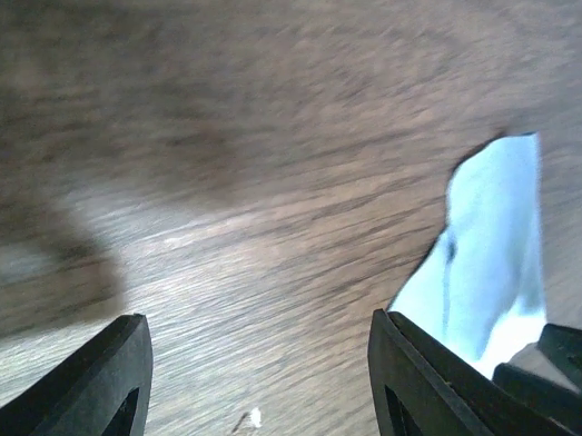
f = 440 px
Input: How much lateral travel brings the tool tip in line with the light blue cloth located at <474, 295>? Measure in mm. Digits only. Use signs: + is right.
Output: 95
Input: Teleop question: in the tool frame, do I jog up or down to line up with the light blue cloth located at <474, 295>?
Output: down
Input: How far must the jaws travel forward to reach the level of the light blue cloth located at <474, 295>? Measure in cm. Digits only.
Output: 8.0
